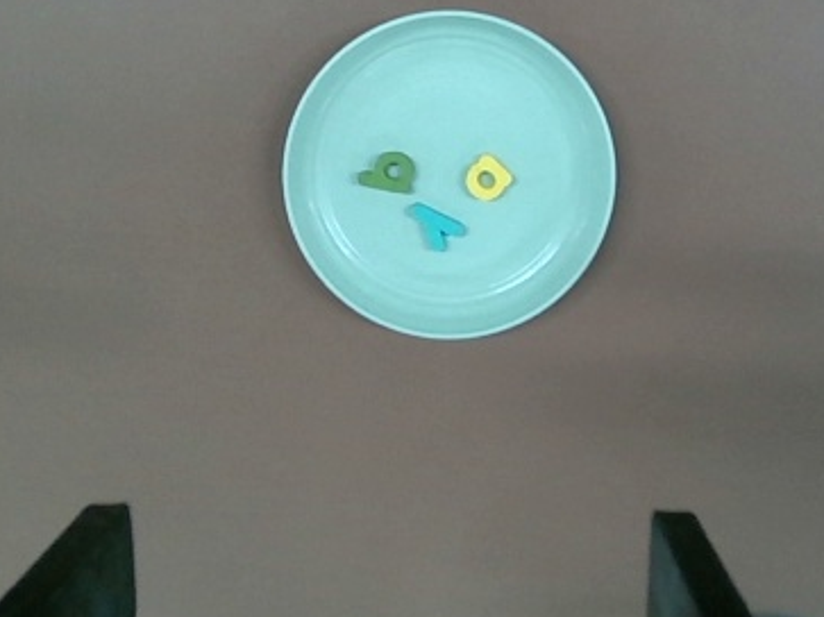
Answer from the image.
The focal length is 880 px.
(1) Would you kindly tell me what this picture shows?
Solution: It shows a view from above, past two dark gripper fingers, of a light turquoise plate with three small colourful letter-shaped pieces on it.
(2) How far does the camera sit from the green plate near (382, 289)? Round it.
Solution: 22 inches
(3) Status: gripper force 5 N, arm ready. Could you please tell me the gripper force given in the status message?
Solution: 5 N
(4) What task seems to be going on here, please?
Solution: Possibly picking or placing small letters
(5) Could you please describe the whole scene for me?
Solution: A round, pale turquoise plate sits on a plain brownish surface, holding three small letter-shaped pieces in green, yellow and blue. Two dark gripper fingers show at the bottom corners of the view. The rest of the surface is mostly empty.
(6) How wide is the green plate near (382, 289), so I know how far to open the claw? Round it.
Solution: 8 inches
